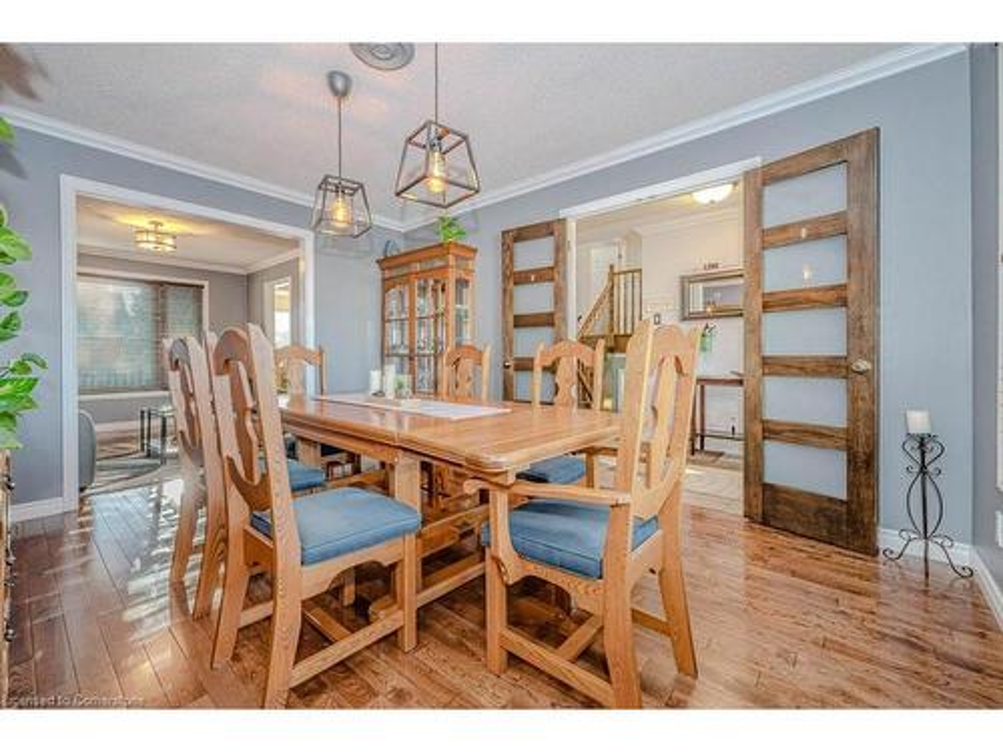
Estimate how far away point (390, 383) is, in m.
2.387
